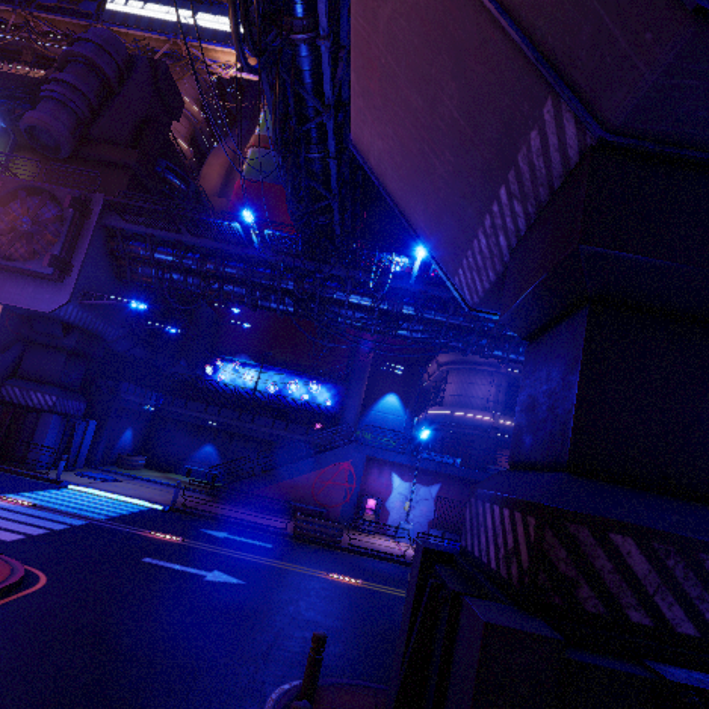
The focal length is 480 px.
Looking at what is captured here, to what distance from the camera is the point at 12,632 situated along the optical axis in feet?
25.0

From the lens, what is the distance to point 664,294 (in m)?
5.18

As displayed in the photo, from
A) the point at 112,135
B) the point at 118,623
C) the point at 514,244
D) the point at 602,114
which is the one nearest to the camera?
the point at 602,114

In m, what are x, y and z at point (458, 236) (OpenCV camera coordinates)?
(1.97, -2.22, 9.24)

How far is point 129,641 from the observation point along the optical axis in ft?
26.9

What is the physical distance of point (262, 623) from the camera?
10.4 m

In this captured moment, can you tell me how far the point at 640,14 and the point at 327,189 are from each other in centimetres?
1724

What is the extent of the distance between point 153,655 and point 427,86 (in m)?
10.1

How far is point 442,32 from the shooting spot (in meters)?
6.45

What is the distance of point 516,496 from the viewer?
5102mm

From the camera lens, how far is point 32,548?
1199 cm

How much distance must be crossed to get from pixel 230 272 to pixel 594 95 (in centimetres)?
2123

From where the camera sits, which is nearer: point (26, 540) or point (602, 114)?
point (602, 114)

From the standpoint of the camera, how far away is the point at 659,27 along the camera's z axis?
13.2ft

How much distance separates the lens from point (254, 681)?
7823 millimetres

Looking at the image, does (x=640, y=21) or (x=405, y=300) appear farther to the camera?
(x=405, y=300)

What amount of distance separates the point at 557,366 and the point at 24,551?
12884 millimetres

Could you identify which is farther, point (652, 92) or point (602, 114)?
point (602, 114)

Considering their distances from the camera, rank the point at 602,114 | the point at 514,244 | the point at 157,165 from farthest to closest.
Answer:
1. the point at 157,165
2. the point at 514,244
3. the point at 602,114

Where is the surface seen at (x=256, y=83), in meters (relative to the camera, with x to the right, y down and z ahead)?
(-12.27, -33.63, 61.36)

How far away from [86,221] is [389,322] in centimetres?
1529

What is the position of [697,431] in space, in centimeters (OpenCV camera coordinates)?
(359, 81, 506)

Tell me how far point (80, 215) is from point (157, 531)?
15.3 metres
